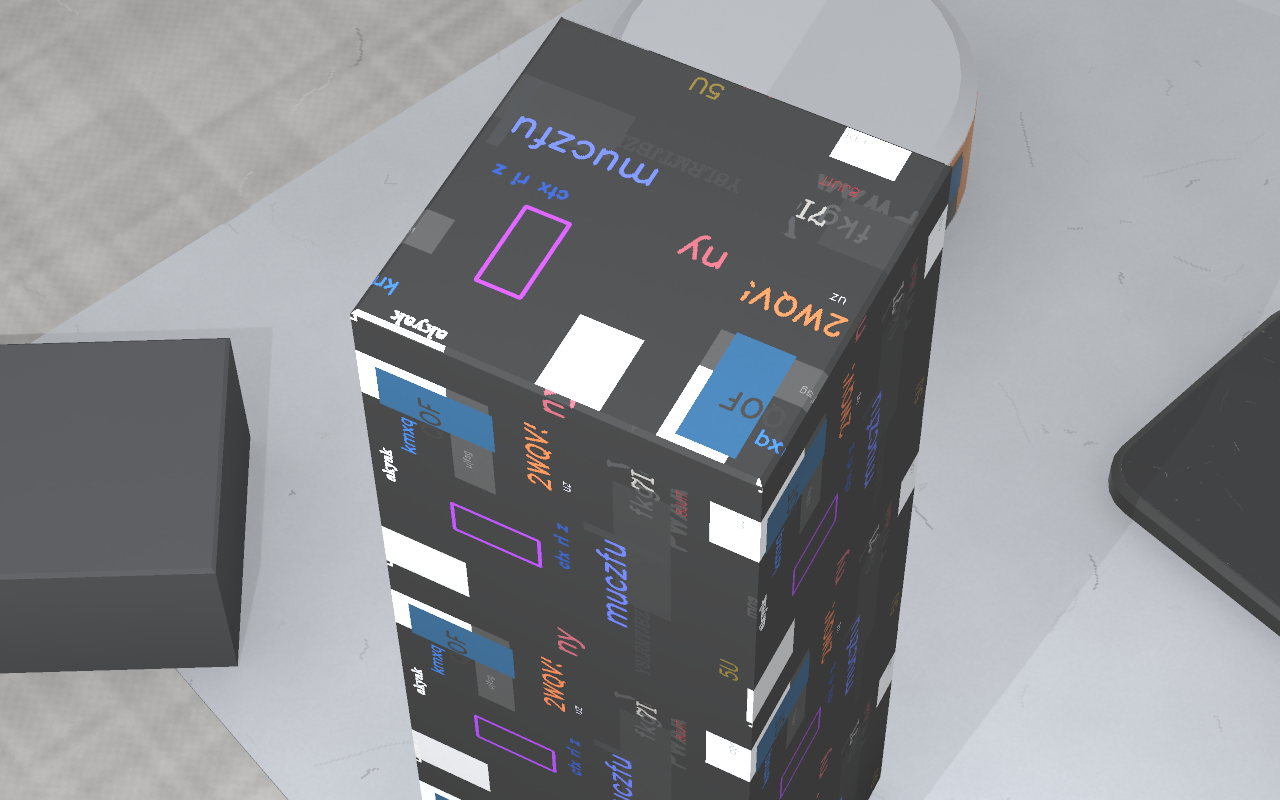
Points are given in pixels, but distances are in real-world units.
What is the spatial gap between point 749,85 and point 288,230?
11.2 cm

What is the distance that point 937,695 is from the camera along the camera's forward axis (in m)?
0.623

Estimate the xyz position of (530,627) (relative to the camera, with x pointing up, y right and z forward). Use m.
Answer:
(-0.037, -0.018, 0.486)

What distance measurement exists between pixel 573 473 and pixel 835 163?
6.1 cm

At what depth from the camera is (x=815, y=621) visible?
48.9 centimetres

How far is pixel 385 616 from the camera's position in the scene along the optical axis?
24.99 inches

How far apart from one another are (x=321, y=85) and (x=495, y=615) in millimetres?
261

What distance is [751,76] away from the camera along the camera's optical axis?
673 millimetres

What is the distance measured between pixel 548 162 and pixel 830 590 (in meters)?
0.089

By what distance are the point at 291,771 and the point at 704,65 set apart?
183 millimetres

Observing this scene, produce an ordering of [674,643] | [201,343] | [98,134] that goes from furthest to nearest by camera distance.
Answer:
[98,134] → [201,343] → [674,643]

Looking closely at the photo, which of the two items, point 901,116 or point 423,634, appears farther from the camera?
point 901,116

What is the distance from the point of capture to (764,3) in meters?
0.686

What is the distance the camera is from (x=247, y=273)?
2.254ft

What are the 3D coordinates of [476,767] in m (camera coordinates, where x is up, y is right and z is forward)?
(-0.066, -0.029, 0.538)

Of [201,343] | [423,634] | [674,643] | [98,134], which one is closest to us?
[674,643]

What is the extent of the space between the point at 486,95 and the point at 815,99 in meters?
0.089

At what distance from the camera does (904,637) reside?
2.069 feet

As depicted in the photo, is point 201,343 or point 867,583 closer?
point 867,583

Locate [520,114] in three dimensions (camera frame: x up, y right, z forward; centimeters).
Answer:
(4.3, -1.8, 45.7)

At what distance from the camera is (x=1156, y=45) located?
724 millimetres

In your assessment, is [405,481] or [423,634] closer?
[405,481]

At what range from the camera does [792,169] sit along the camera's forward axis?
0.451 meters
